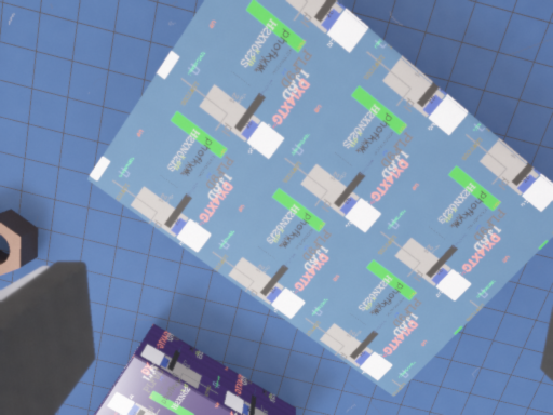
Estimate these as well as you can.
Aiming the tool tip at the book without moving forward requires 1.4 cm to the right and 1.1 cm up.
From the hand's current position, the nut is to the left.
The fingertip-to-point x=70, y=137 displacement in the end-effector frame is 12.6 cm to the left, 2.9 cm up and 14.6 cm forward.
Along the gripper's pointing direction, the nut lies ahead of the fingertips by 13.0 cm.
